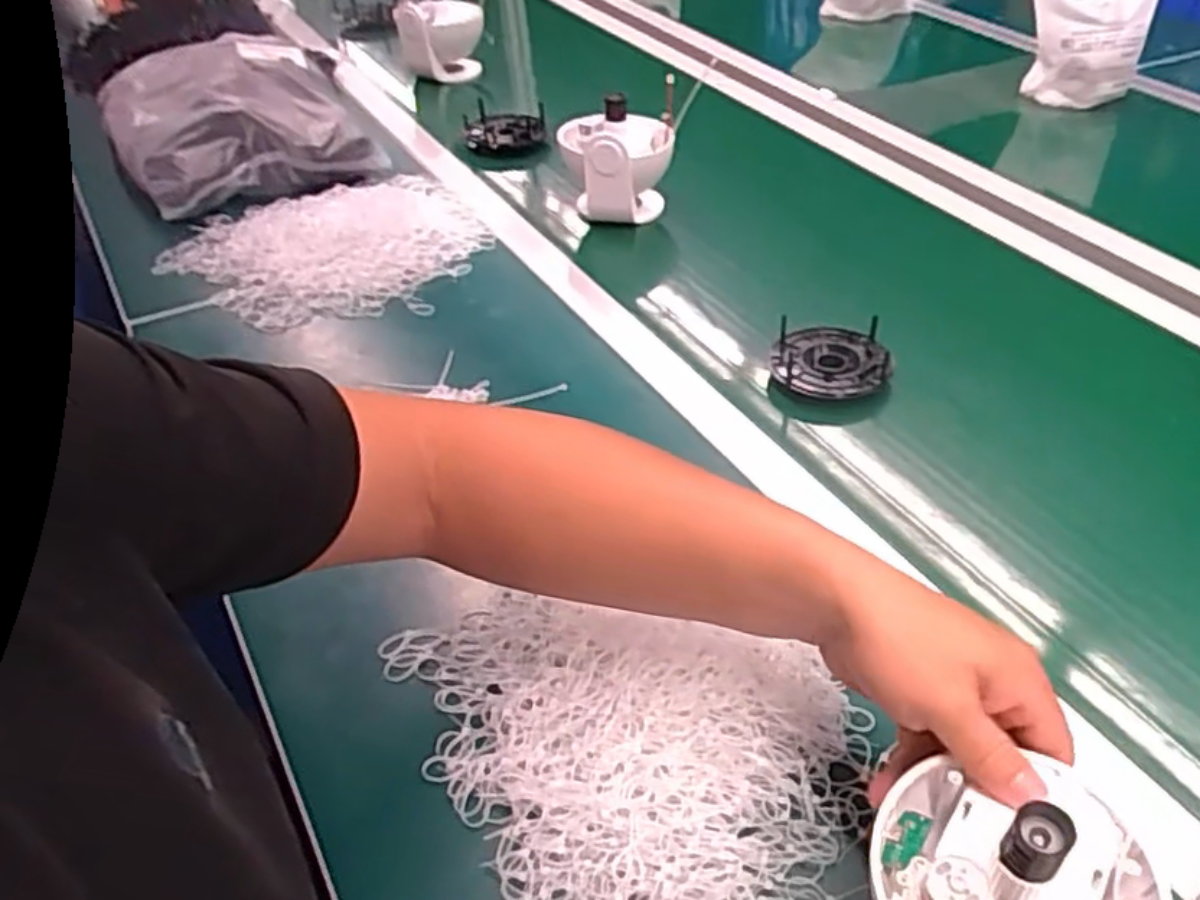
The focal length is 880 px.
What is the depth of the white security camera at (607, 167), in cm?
92.2
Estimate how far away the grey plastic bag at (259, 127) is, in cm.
97.4
